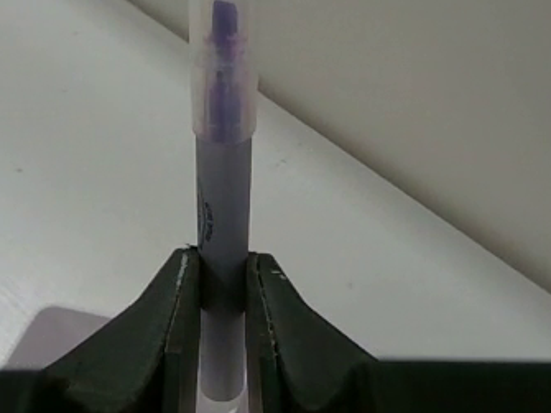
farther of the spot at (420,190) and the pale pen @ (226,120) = spot at (420,190)
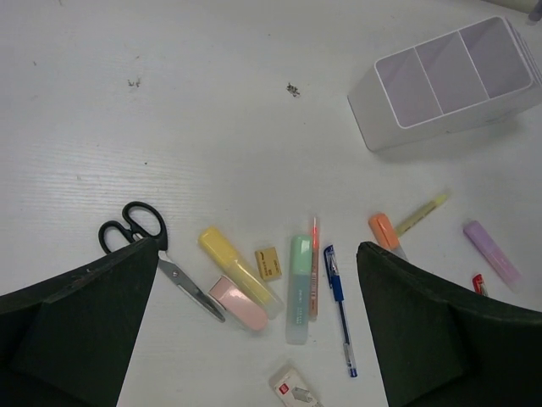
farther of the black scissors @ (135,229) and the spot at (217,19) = spot at (217,19)
